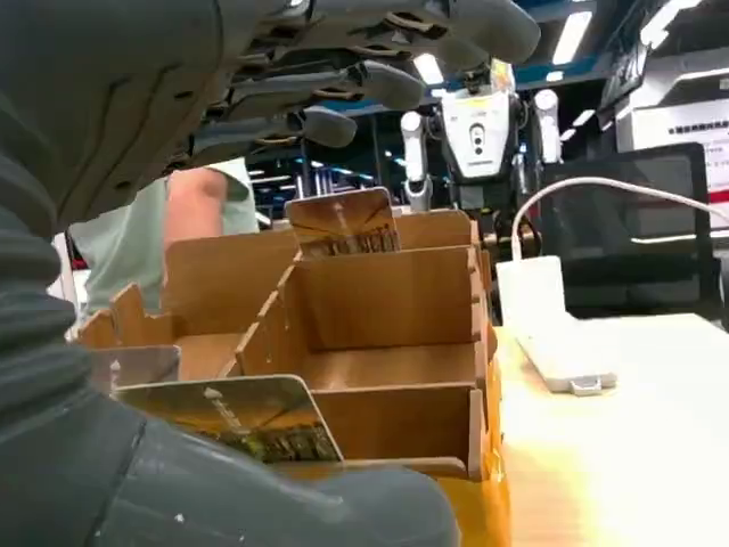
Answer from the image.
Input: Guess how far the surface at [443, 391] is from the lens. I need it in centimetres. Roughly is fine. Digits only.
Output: 16
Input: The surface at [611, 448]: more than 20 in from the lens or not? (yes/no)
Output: no
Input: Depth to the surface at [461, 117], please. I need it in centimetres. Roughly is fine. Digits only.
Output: 228
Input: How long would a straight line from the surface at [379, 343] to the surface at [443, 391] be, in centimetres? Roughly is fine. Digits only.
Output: 11
